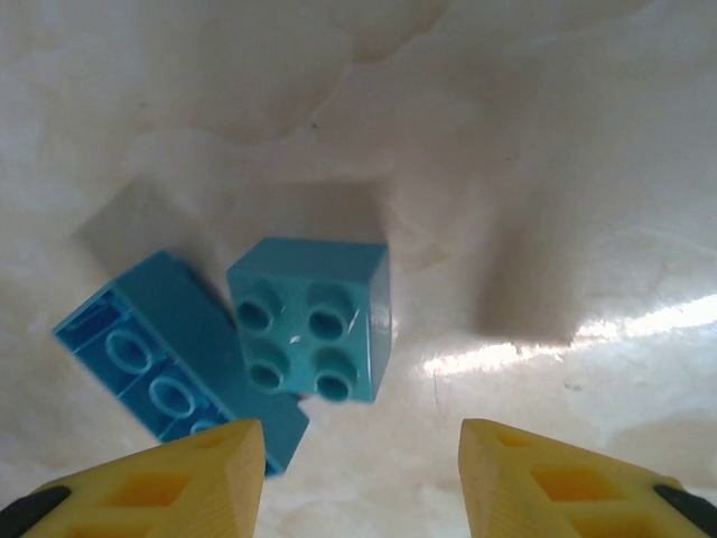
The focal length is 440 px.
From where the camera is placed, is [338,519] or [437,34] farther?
[338,519]

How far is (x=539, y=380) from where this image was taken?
10.7cm

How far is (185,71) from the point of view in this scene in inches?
3.76

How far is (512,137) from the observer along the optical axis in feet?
0.28

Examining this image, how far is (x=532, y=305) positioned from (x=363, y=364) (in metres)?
0.04

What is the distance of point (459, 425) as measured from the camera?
0.396 ft

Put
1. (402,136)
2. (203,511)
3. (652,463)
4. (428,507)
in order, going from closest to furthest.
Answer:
(203,511) < (402,136) < (652,463) < (428,507)

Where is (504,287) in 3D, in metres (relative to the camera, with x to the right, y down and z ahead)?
(0.033, 0.003, 0.098)

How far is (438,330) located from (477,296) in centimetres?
1.4

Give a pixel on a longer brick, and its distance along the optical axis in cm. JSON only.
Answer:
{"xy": [158, 359], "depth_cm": 11.1}

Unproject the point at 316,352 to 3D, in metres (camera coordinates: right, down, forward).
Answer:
(-0.009, 0.017, 0.096)

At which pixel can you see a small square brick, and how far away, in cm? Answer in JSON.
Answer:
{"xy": [315, 319], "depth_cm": 9.1}

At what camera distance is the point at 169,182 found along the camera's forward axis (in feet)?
0.36

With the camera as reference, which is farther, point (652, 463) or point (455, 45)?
point (652, 463)

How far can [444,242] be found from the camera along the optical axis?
3.83 inches

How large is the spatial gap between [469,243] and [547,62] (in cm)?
3.7

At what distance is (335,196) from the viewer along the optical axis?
99mm

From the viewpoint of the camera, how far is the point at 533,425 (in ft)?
0.37
